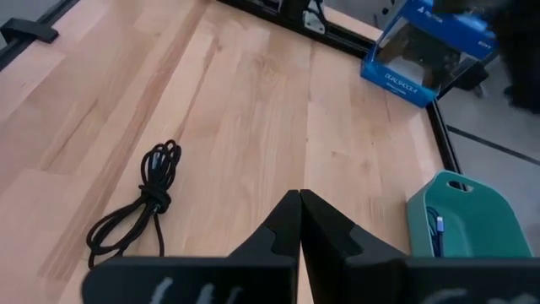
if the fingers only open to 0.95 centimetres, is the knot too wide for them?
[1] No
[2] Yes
2
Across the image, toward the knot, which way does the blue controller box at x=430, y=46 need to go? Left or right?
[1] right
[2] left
2
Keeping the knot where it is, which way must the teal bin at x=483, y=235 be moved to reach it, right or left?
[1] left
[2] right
1
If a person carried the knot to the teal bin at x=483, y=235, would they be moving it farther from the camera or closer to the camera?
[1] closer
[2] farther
2
